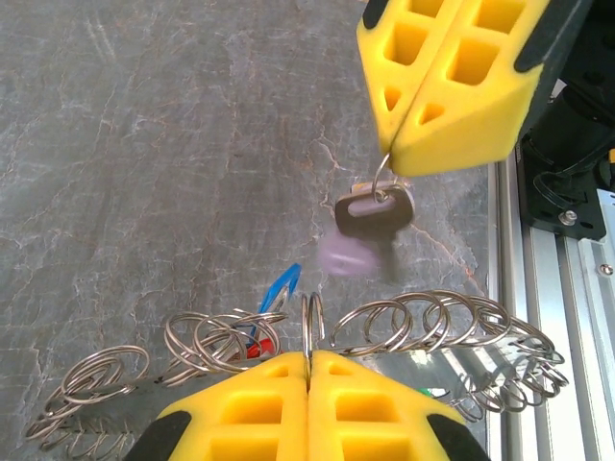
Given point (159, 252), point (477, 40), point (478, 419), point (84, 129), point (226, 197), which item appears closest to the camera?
point (477, 40)

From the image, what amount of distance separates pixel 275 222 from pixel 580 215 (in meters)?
0.271

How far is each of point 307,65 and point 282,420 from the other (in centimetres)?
43.5

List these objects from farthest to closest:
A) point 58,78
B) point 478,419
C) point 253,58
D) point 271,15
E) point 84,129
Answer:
point 271,15 → point 253,58 → point 58,78 → point 84,129 → point 478,419

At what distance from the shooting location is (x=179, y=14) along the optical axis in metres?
0.472

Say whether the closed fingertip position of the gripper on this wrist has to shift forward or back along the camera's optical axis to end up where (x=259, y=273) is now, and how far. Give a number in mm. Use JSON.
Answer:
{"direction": "forward", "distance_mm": 185}

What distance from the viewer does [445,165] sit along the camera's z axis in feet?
0.359

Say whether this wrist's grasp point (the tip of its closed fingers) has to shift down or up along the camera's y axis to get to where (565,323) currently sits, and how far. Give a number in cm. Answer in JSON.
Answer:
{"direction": "down", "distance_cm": 3.5}

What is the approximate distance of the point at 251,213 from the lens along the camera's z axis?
1.013 feet

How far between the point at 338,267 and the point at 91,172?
221 mm

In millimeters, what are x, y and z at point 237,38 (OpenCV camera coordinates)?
(-79, -233, 454)

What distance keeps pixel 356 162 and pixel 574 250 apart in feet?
0.662

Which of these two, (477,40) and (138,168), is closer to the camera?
(477,40)

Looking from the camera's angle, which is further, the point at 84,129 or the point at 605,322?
the point at 84,129

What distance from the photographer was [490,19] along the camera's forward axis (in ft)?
0.313

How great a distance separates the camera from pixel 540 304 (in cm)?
28.9

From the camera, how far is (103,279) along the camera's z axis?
26.4 centimetres

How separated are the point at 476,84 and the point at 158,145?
301 millimetres

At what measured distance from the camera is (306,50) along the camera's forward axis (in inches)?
17.88

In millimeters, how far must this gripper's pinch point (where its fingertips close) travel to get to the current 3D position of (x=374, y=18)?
97

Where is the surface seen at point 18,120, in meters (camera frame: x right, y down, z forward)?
(-0.259, -0.101, 0.341)

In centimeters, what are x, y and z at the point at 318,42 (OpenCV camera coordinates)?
(2.0, -23.4, 46.7)

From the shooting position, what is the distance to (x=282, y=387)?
0.072m

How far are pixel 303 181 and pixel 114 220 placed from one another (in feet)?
0.512

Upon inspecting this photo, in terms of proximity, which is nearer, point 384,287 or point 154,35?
point 384,287

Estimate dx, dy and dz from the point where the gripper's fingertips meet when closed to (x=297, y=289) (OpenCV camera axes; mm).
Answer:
(-5, 8, 183)

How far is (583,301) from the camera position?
0.294 metres
